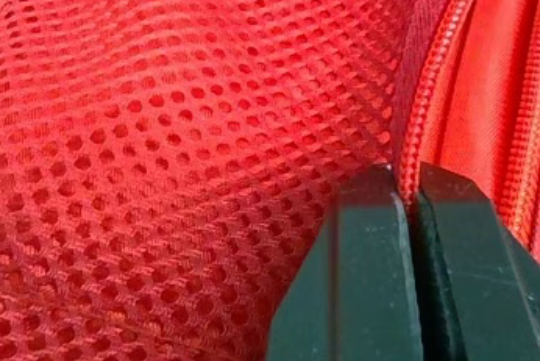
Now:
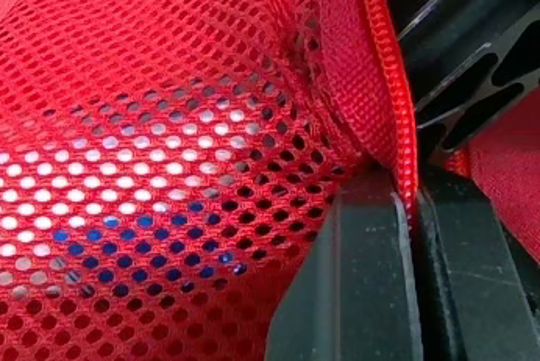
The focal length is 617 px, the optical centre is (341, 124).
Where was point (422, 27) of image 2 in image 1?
moved
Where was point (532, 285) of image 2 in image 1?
on the gripper
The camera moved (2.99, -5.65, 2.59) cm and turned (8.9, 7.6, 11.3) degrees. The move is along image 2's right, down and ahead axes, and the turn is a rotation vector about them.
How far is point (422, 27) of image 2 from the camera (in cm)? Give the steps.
Match in image 1: it moved, so can't triangulate
Depth ≈ 10.1 cm
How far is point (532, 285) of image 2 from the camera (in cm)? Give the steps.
Match in image 1: it moves with the camera, so can't triangulate
Depth ≈ 6.5 cm
